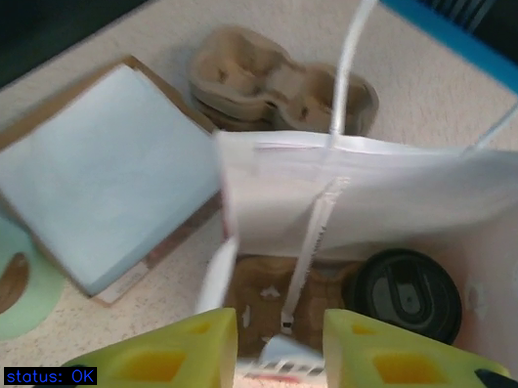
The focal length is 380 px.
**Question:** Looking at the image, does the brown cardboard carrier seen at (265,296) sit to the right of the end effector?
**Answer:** no

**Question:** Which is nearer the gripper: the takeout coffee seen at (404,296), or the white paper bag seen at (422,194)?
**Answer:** the white paper bag

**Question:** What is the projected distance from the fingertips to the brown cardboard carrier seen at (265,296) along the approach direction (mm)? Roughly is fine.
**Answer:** 242 mm

